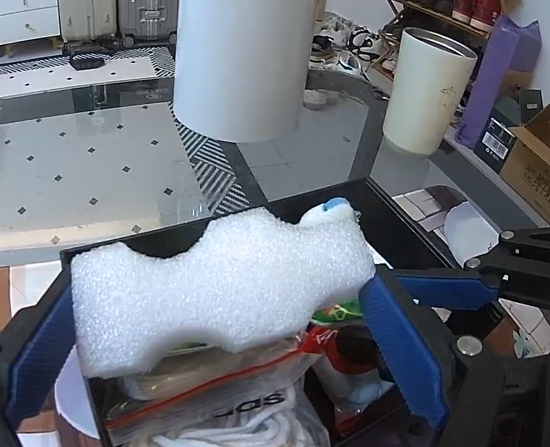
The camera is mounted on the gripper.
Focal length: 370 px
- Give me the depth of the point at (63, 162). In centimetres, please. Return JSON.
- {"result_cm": 30}
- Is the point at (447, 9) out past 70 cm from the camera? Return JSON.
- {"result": true}
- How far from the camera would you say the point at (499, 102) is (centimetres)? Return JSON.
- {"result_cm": 120}
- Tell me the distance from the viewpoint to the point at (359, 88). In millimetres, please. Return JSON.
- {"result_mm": 528}
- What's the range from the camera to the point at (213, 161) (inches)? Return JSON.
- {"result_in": 13}
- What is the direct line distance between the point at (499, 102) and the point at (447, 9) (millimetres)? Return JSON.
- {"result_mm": 491}
